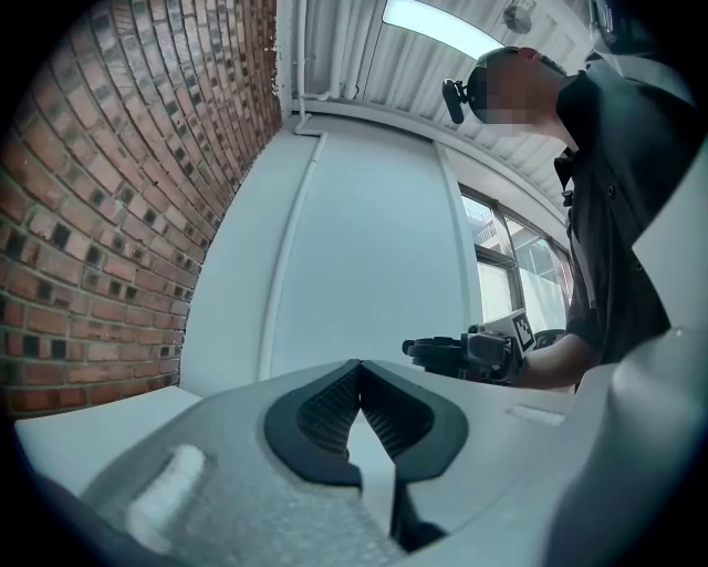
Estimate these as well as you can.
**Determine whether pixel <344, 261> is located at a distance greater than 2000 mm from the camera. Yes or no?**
no

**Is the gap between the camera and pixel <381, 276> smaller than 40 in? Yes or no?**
yes

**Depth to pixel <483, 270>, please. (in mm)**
1300 mm

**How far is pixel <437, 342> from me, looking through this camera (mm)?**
192 mm

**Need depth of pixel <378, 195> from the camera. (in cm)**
87.4 cm

